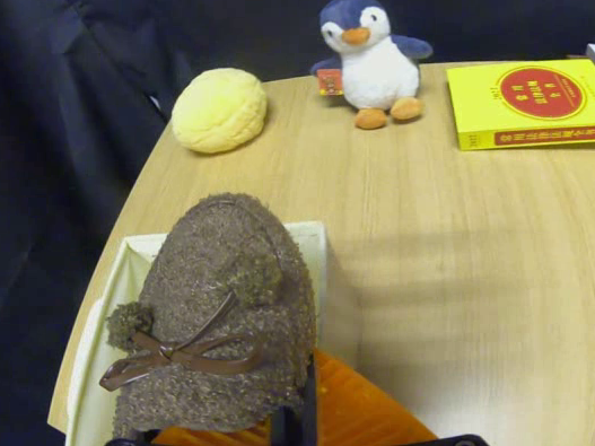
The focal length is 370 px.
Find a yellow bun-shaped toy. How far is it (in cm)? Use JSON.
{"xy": [219, 110], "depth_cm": 54.4}
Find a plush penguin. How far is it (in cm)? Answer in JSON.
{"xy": [372, 62], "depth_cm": 49.9}
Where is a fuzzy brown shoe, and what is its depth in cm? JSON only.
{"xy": [219, 313], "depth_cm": 12.1}
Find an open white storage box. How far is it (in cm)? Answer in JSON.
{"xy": [89, 369], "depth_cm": 24.4}
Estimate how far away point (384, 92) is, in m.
0.52
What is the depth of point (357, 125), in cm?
56.2
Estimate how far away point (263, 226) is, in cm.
14.7
